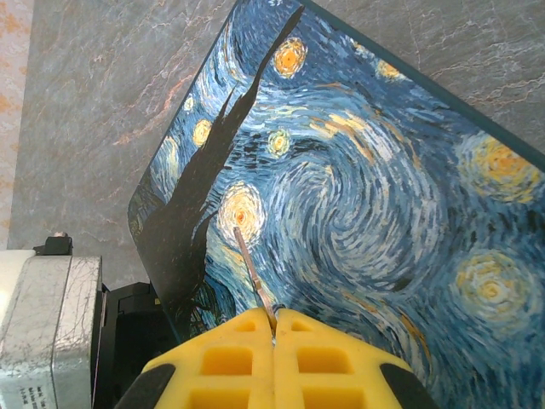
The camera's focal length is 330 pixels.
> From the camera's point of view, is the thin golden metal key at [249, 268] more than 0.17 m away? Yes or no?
no
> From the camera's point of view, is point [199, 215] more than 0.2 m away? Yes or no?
no
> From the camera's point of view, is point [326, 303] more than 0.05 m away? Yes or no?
yes
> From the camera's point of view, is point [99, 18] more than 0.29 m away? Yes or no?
yes
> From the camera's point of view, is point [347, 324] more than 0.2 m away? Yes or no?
no
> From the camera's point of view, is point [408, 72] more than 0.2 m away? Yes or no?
no
